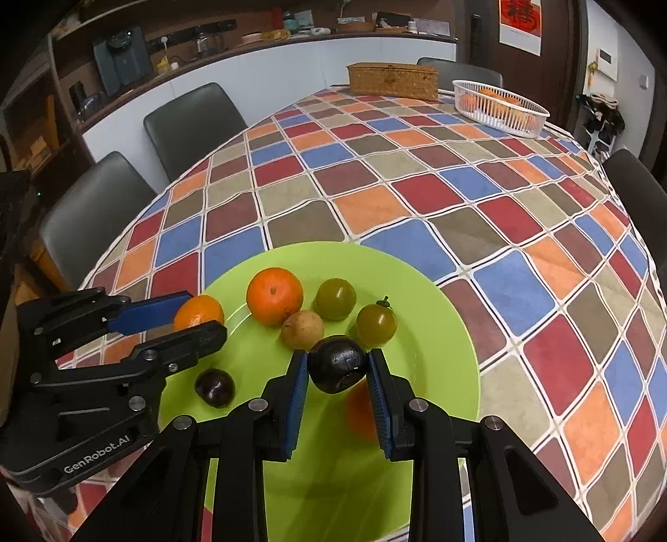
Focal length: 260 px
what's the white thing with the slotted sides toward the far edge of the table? A white plastic basket
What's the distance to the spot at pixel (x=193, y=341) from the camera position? The spot at pixel (x=193, y=341) has a depth from the camera of 11.1 cm.
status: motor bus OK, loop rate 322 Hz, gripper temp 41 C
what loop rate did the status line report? The reported loop rate is 322 Hz.
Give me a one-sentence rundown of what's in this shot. Two black grippers reach over a table with a multicolored checked cloth, one of them at a dark round item among other small round produce on a green plate.
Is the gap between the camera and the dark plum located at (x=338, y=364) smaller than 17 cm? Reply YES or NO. YES
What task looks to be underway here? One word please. Grasping
